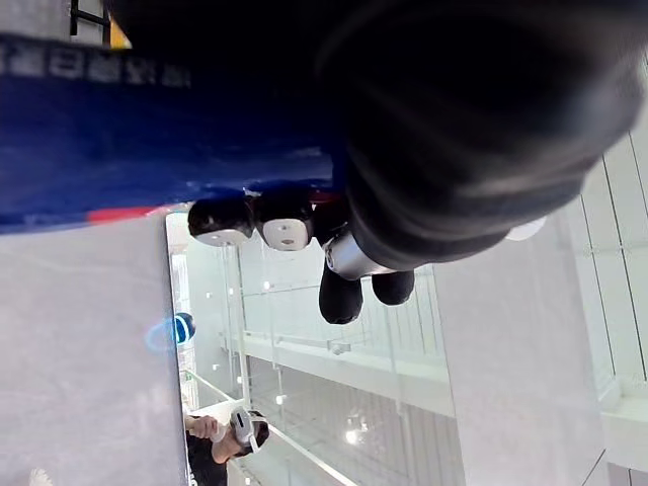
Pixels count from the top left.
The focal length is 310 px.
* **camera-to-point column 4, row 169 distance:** 2 inches
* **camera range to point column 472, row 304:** 30 inches
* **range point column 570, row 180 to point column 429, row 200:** 1 inch
